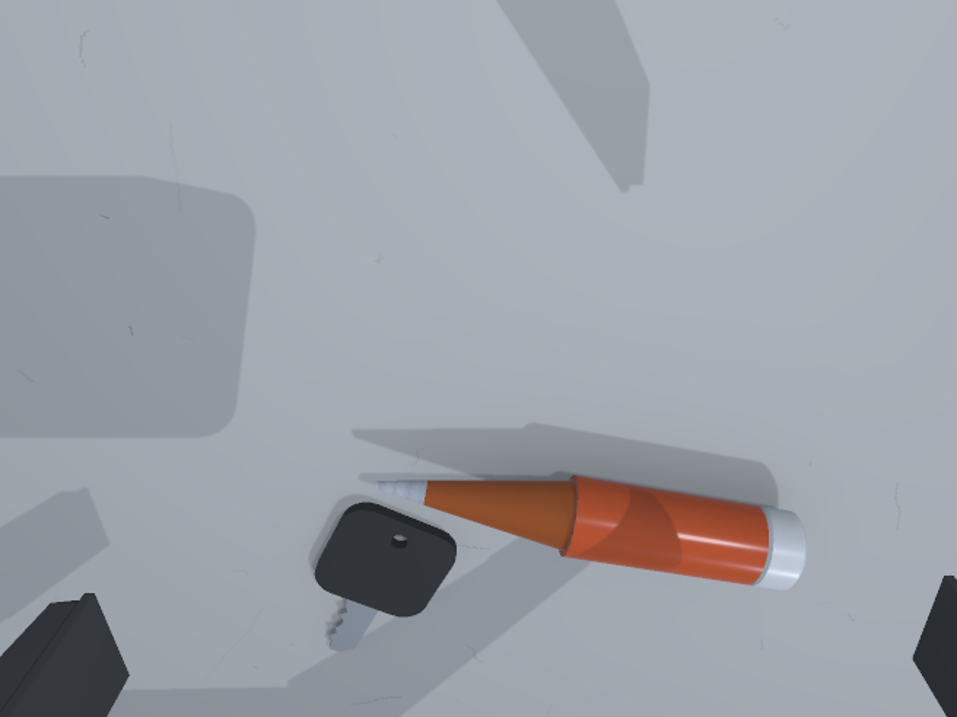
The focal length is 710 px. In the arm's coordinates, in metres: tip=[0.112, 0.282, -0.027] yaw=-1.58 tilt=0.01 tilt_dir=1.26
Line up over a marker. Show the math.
Marker: at (630, 525)
Where the gripper would land: (519, 397)
Offset right in the picture ≈ 0.022 m
Offset up in the picture ≈ -0.021 m
Picture right, in the arm's axes = (cos(yaw), sin(yaw)) = (cos(-1.58), sin(-1.58)) = (-0.009, -1.000)
Picture up, in the arm's axes = (-sin(yaw), cos(yaw)) = (1.000, -0.009)
Move = offset right · picture right + offset up · picture up = 0.022 · (-0.009, -1.000) + (-0.021) · (1.000, -0.009) = (-0.021, -0.022) m
Goal = tip + move = (0.112, 0.282) + (-0.021, -0.022) = (0.091, 0.260) m
Length of the move = √((-0.021)² + (-0.022)²) = 0.030 m
Already lined up (within 0.02 m)? 0.030 ≥ 0.02, so no
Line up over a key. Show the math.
Key: at (381, 567)
Where the gripper would land: (519, 397)
Offset right in the picture ≈ -0.033 m
Offset up in the picture ≈ -0.043 m
Picture right, in the arm's axes = (cos(yaw), sin(yaw)) = (cos(-1.58), sin(-1.58)) = (-0.009, -1.000)
Picture up, in the arm's axes = (-sin(yaw), cos(yaw)) = (1.000, -0.009)
Move = offset right · picture right + offset up · picture up = -0.033 · (-0.009, -1.000) + (-0.043) · (1.000, -0.009) = (-0.043, 0.033) m
Goal = tip + move = (0.112, 0.282) + (-0.043, 0.033) = (0.069, 0.315) m
Length of the move = √((-0.043)² + 0.033²) = 0.054 m
Already lined up (within 0.02 m)? 0.054 ≥ 0.02, so no
